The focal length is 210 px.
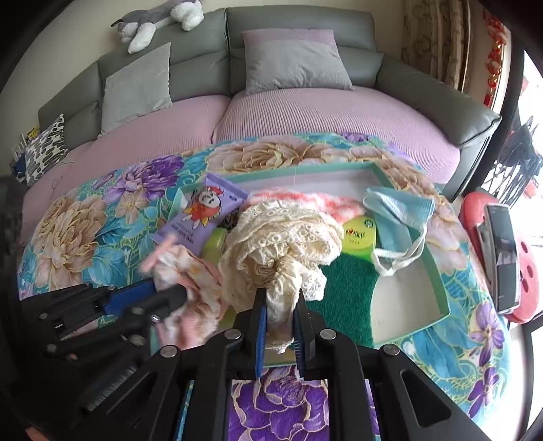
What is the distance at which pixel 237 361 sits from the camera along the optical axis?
0.07m

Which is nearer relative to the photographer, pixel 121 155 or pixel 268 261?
pixel 268 261

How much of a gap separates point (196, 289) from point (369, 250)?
165 mm

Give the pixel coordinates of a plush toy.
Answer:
[159,20]

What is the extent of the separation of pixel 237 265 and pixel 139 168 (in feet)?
1.38

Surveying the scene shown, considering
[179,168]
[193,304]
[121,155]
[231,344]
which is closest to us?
[231,344]

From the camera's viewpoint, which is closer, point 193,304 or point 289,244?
point 289,244

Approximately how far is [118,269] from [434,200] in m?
0.49

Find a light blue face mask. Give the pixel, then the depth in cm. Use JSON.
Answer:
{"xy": [397, 217], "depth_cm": 19.9}

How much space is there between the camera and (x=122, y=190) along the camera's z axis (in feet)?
1.12

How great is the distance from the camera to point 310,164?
329mm

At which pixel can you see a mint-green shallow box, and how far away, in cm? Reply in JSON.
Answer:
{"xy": [434, 273], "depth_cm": 17.2}

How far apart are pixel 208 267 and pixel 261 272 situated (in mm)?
66

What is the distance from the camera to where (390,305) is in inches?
7.23

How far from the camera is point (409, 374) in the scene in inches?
2.00

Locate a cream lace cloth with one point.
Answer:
[281, 237]

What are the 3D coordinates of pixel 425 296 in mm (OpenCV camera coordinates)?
(163, 62, 177)

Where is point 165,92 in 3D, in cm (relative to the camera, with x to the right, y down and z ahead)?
(-46.5, -62.6, 62.9)

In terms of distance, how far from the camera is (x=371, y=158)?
13.00 inches

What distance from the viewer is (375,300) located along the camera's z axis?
0.19m

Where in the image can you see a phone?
[502, 257]

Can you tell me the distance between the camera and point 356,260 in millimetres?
172
